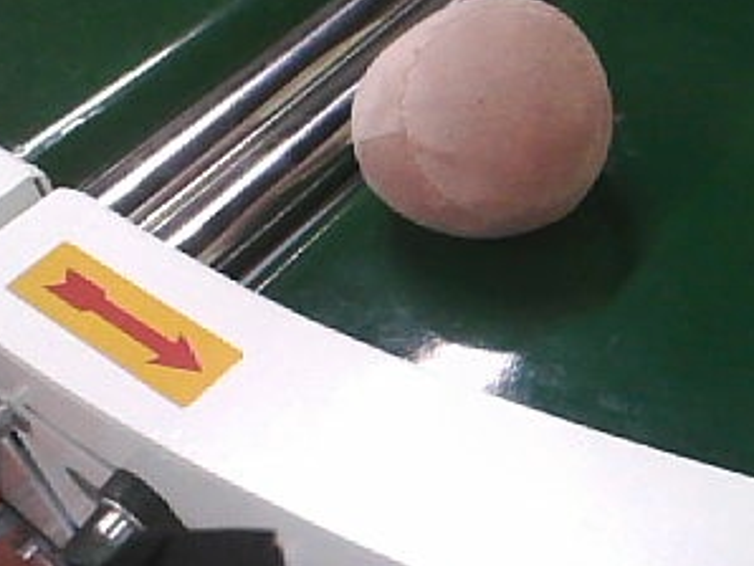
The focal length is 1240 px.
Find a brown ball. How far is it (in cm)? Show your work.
Position in the image: (484, 107)
Opposite edges: (352, 116), (611, 116)
Apparent span = 611 - 352 = 259 px
Real span: about 8.9 cm
Distance from the camera = focal length * real span / apparent span = 1240 * 8.9 / 259 = 42.6 cm
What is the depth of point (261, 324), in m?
0.393
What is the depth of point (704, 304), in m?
0.425
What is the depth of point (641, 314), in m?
0.424
